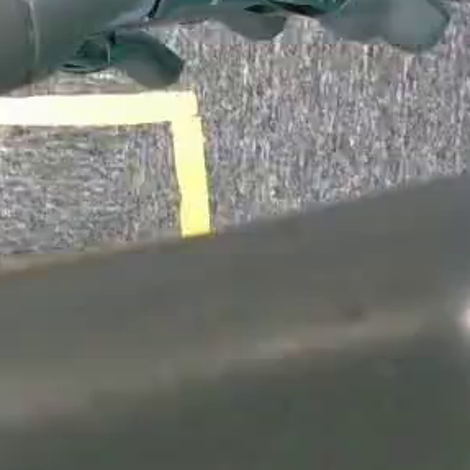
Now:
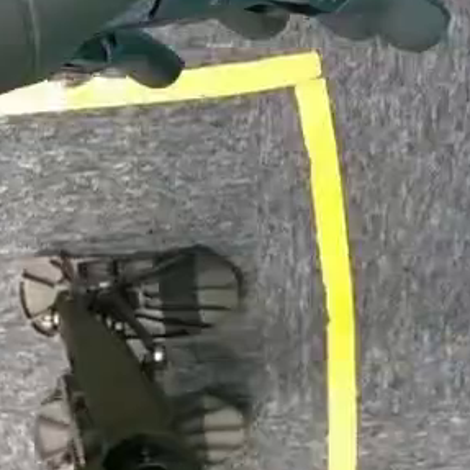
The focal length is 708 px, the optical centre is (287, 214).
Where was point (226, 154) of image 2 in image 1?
[100, 182]
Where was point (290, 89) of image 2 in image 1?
[166, 124]
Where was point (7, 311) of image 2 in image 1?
out of view
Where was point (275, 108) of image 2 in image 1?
[150, 141]
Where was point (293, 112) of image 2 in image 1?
[168, 146]
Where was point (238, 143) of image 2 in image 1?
[112, 172]
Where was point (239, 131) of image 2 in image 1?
[114, 161]
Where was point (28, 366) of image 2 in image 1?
out of view
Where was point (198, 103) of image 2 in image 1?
[75, 130]
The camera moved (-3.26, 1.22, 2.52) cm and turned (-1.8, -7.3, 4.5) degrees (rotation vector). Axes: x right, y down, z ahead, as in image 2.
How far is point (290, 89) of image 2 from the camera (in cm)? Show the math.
Same point in image 1: (166, 124)
Lens distortion: small
With the camera's turn undone = (166, 124) rotated by (1.8, 7.3, -4.5) degrees = (249, 109)
Disparity in x = 249 - 290 = -41 px
Pixels from centre = 249 - 287 = -38 px
Depth = (focal length × move right - pixels from centre × move ahead) / disparity = (708 × (-3.26) - (-38) × 2.52) / (-41) = (-2308.08 - (-95.76)) / (-41) = -2212.32 / (-41) = 54.0 cm
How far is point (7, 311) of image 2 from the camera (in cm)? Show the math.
Same point in image 1: out of view, so can't triangulate
Depth by eye ≈ 58.2 cm
